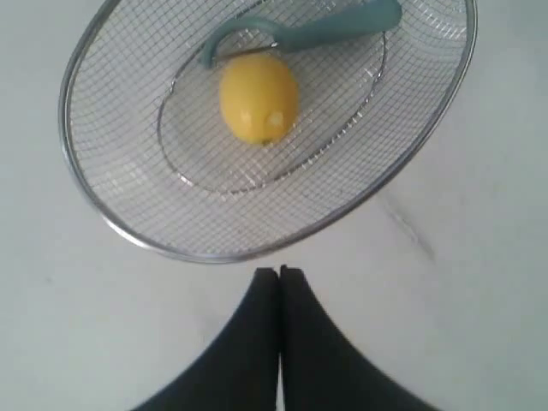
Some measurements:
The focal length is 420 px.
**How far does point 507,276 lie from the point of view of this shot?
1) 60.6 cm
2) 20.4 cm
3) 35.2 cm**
3

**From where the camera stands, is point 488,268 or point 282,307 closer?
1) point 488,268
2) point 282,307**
2

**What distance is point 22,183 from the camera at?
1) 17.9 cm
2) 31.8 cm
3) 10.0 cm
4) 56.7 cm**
2

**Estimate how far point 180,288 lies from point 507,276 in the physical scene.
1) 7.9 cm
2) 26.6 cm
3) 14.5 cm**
2

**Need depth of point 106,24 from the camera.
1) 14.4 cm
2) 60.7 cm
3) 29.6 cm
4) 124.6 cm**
3

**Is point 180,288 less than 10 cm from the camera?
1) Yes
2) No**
2

